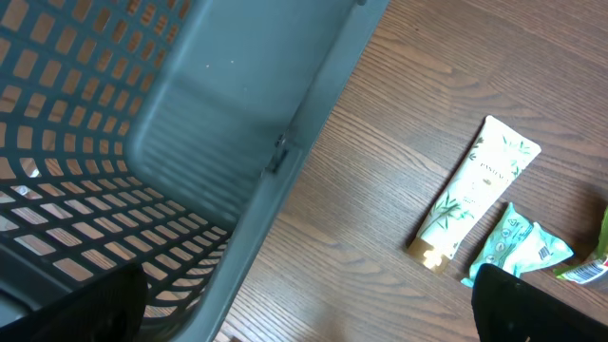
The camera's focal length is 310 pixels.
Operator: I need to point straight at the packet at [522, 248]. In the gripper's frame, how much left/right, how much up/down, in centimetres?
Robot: Right by 26.1 cm and down by 17.1 cm.
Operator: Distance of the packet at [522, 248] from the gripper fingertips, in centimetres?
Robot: Approximately 38.1 cm.
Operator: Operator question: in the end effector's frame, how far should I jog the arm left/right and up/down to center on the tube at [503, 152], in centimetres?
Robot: Right by 25.3 cm and down by 7.7 cm.
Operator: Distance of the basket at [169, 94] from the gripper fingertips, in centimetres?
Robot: Approximately 44.8 cm.
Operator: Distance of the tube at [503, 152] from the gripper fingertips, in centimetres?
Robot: Approximately 39.4 cm.
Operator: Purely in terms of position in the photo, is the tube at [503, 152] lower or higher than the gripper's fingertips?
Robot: Higher.
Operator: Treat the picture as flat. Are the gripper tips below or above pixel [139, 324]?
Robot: Above.
